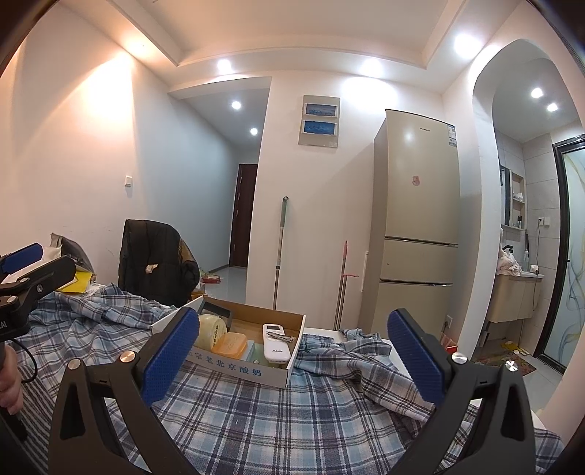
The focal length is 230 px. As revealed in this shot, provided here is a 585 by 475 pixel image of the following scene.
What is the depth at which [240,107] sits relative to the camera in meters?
2.49

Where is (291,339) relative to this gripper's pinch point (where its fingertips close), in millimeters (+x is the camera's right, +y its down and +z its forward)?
(-2, 129, 237)

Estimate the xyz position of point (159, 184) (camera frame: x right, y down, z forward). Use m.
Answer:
(-1.506, -0.675, 2.178)

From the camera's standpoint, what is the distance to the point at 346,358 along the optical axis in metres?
0.30

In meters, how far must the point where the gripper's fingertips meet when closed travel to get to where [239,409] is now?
0.20

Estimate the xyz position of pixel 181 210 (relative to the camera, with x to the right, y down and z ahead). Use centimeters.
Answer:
(-147.0, -44.5, 273.0)

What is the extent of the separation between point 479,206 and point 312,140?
1.41 m

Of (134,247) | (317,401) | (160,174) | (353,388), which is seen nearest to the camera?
(317,401)

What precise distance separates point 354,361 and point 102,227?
6.934 feet

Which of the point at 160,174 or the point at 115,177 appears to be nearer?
the point at 115,177

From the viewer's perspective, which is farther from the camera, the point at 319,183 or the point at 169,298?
the point at 319,183

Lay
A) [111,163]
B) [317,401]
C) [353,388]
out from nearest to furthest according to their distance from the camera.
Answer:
[317,401], [353,388], [111,163]

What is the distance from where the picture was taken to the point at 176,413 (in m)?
0.18

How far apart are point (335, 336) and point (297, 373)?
0.17 meters

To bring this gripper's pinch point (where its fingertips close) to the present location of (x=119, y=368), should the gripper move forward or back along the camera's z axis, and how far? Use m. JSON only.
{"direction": "back", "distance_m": 0.077}

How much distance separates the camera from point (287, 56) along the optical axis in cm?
148.4

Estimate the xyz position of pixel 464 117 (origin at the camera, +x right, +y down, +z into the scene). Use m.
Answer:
(1.423, -1.045, 1.209)

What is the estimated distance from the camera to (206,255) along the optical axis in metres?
3.60

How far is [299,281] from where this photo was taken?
5.755 ft

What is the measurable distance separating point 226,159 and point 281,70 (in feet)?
8.07

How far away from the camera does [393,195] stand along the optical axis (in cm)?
117.9

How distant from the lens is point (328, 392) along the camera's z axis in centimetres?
26.4

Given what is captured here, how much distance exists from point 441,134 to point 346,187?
849mm

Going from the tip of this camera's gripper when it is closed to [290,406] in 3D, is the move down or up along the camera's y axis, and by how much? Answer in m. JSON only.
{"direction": "down", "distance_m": 0.173}

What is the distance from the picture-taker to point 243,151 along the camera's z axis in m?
4.41

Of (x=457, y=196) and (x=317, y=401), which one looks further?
(x=457, y=196)

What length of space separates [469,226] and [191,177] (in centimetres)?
323.9
